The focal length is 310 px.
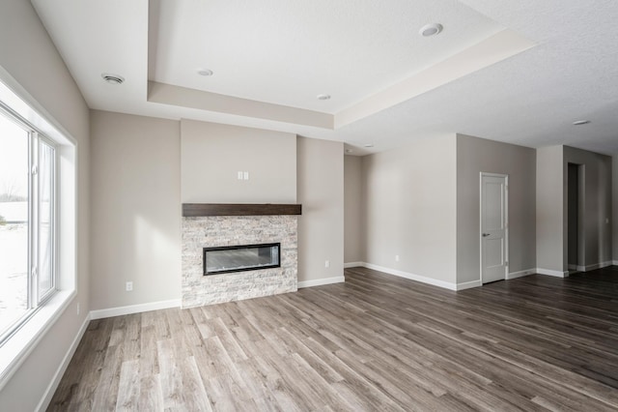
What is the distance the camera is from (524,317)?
156 inches

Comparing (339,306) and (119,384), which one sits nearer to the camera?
(119,384)

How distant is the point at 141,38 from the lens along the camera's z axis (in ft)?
7.82

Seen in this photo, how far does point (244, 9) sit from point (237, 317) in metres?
3.39

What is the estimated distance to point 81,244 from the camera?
3475 mm

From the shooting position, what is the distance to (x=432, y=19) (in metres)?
2.47

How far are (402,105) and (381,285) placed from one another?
3187mm

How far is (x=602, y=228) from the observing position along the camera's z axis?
7.25 meters

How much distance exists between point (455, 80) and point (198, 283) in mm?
4093

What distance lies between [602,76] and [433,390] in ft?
10.8

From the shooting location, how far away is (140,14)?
209 cm

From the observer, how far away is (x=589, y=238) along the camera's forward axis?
700 centimetres

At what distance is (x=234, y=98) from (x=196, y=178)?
127 cm

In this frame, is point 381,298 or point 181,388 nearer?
point 181,388

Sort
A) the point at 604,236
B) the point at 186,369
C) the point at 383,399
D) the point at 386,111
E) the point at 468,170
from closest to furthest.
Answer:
the point at 383,399 < the point at 186,369 < the point at 386,111 < the point at 468,170 < the point at 604,236

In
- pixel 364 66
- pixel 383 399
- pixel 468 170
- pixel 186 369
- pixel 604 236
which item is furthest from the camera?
pixel 604 236

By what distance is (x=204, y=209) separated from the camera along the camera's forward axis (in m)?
4.36

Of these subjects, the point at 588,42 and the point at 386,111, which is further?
the point at 386,111

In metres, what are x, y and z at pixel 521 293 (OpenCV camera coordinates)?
(3.49, 1.43, 5.07)

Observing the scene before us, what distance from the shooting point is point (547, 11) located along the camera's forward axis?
2020 millimetres

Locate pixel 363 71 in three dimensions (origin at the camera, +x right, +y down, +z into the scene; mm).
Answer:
(611, -1508, 3459)

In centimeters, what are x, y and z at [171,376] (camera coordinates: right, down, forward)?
(-116, 143, 260)

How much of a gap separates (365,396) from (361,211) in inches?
211
